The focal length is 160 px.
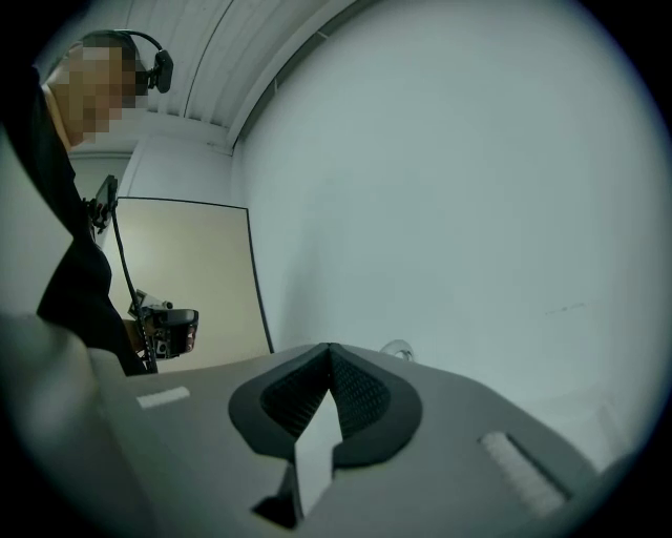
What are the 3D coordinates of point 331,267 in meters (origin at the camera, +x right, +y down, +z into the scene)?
(0.002, 0.002, 0.540)

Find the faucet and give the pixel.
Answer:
(399, 347)

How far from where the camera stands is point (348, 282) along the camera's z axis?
492 millimetres

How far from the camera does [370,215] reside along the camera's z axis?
434mm

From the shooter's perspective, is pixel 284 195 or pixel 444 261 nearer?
pixel 444 261

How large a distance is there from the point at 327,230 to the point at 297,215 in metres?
0.202

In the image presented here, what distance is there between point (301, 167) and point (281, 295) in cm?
61.9

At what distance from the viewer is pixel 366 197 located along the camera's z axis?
438 mm

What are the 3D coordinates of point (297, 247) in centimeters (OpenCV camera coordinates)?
(-14.1, -8.4, 67.2)

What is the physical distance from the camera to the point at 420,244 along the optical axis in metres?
0.344

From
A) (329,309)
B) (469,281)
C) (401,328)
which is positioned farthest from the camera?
(329,309)

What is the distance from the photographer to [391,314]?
0.395 meters

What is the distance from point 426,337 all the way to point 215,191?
1851 millimetres

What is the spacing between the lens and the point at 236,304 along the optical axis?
825 millimetres

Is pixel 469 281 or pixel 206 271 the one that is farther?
pixel 206 271

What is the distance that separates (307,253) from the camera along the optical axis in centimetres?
62.7

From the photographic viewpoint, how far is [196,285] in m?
0.708

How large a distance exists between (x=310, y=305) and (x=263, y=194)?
773 millimetres
